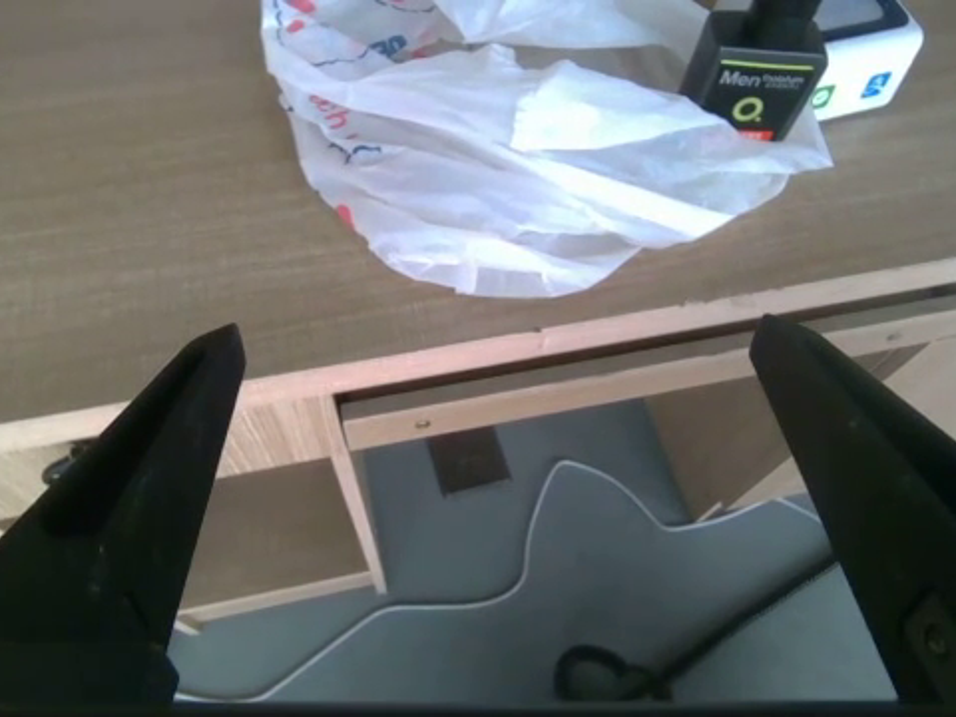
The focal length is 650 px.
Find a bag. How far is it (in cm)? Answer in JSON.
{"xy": [475, 162], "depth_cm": 34.4}
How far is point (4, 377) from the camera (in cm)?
33.2
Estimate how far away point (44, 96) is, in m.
0.446
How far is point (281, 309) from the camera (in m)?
0.359
